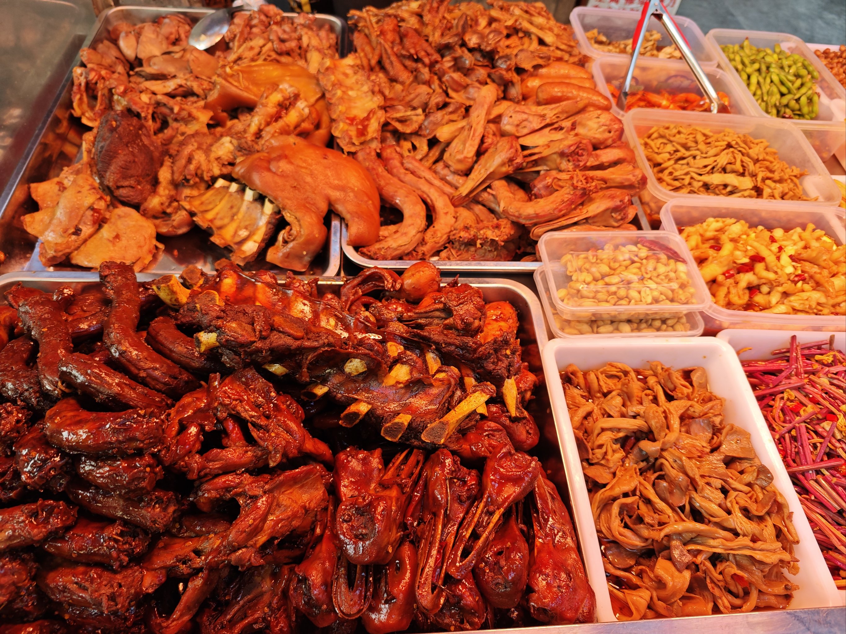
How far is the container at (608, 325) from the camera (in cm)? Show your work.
Edge pixels: (533, 279), (703, 328)
Physical size ~ 20.6 cm
Apparent size = sqrt((703 - 533)**2 + (328 - 279)**2) = 177 px
Focal length ~ 560 px
Distance from the camera = focal length * physical size / apparent size = 560 * 20.6 / 177 = 65.2 cm
